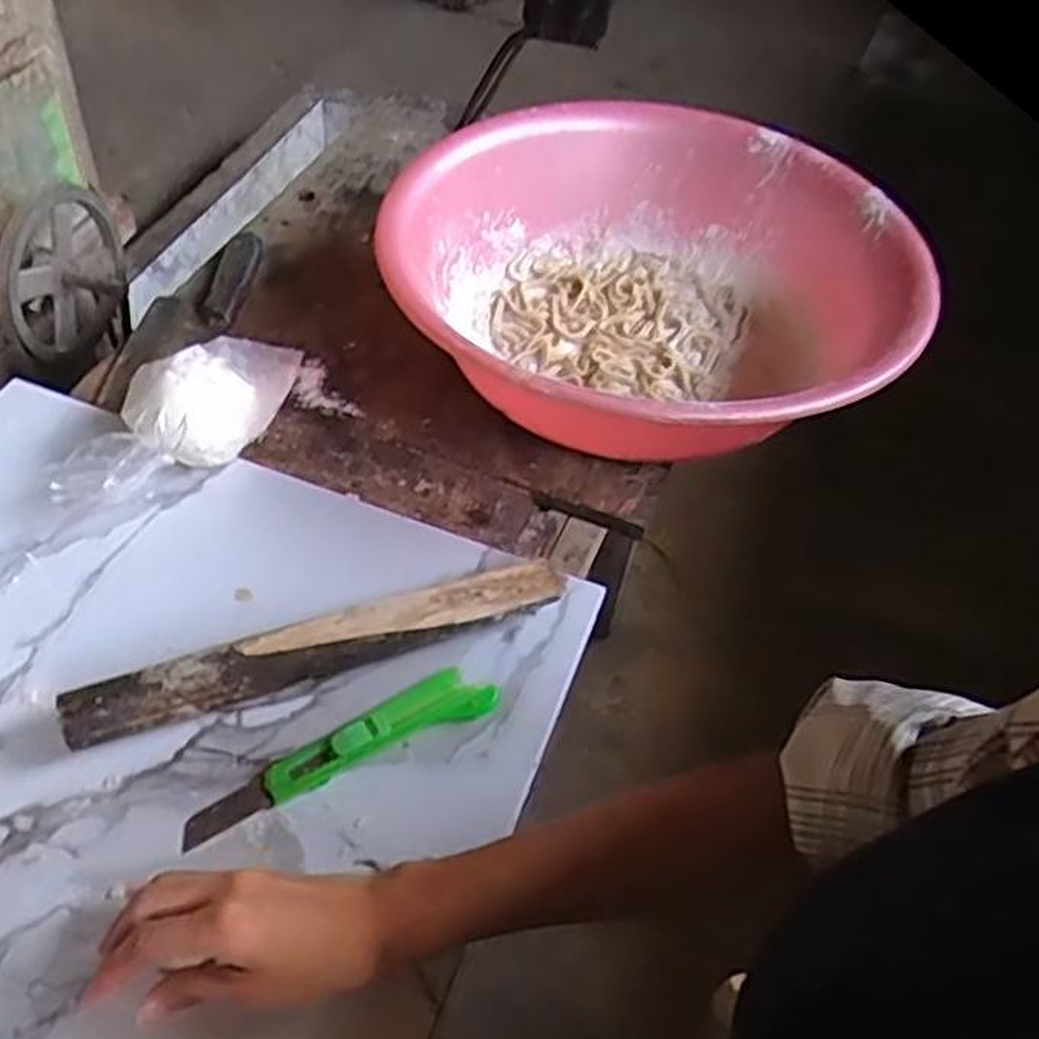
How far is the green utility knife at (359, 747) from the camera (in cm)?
52.6
